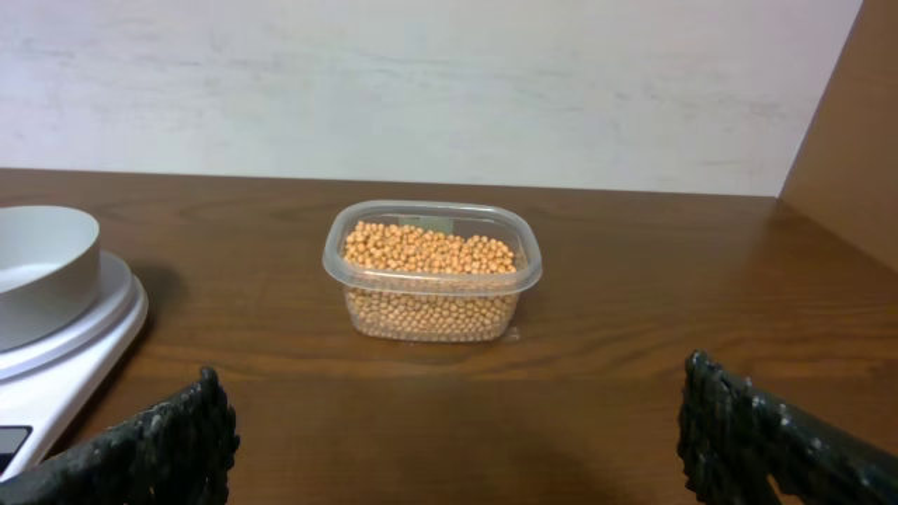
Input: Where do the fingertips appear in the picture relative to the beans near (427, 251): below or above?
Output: below
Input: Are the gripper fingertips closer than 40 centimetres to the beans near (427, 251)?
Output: yes
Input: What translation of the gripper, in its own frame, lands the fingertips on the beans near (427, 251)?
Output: left by 1.6 centimetres / down by 8.0 centimetres / forward by 25.6 centimetres
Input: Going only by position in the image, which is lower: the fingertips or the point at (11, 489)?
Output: the point at (11, 489)
